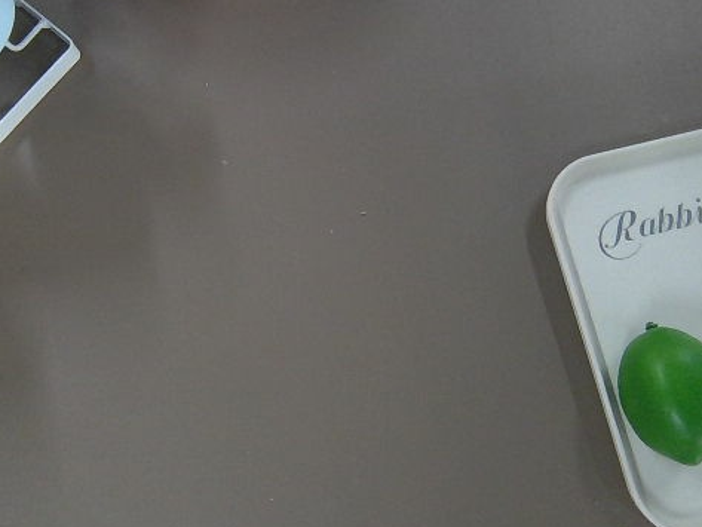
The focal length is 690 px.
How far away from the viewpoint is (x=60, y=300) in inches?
15.82

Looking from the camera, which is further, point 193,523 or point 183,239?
point 183,239

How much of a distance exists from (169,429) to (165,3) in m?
0.267

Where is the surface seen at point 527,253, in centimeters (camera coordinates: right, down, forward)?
(10.5, -0.6, 41.8)

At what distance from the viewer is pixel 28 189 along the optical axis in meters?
0.414

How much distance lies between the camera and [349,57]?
0.438 m

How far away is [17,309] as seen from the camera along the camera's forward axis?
400 mm

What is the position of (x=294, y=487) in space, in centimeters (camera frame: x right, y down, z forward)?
(-3.2, 12.7, 38.7)

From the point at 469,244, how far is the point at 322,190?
0.094 metres

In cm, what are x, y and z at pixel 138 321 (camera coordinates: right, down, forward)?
(-12.6, 3.4, 40.1)

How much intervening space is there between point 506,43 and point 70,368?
333 mm

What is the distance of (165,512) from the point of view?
38.2 cm

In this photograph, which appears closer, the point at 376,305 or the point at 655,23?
the point at 376,305

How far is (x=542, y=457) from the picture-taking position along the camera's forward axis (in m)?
0.396

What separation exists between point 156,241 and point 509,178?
0.217m

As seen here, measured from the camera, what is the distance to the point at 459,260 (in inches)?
16.36

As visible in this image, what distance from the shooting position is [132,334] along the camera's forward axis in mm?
400

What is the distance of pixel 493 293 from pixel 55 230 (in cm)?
26.5

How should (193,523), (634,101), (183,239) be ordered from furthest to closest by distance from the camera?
(634,101)
(183,239)
(193,523)

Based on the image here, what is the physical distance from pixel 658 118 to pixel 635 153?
0.030 meters

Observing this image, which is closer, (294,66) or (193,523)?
(193,523)

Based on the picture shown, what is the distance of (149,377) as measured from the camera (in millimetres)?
395

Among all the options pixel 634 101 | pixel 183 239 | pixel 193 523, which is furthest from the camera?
pixel 634 101
